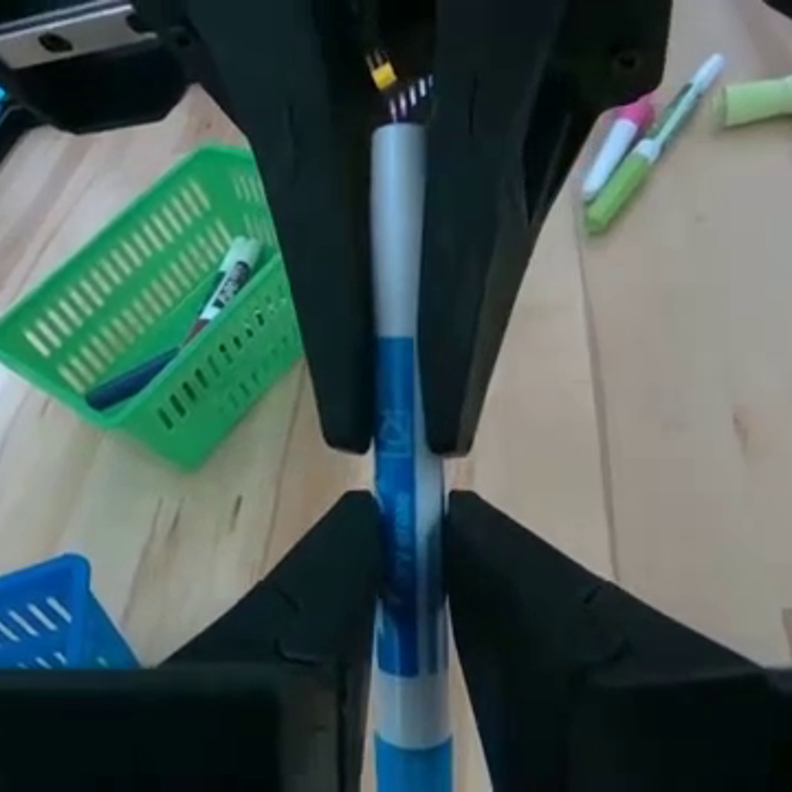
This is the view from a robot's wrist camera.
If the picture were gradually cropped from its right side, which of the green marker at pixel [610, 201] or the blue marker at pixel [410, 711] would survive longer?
The blue marker.
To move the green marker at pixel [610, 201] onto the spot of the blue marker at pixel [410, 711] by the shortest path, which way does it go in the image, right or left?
Left.
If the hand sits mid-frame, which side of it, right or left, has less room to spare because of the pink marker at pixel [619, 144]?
Right.
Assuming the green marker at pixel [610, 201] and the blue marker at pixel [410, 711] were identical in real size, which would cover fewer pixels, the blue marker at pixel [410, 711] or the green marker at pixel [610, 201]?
The green marker.
